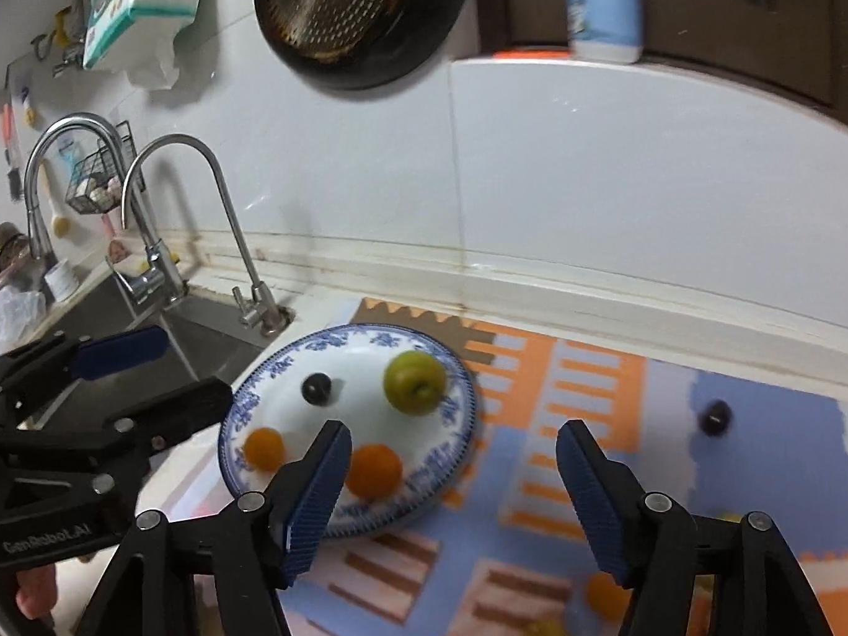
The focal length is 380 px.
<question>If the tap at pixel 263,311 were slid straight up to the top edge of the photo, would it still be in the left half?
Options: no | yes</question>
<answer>yes</answer>
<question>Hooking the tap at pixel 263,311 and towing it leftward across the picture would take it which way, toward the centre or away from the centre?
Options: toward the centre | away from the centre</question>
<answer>away from the centre</answer>
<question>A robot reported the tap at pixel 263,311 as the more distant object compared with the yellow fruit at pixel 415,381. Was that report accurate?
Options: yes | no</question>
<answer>yes</answer>
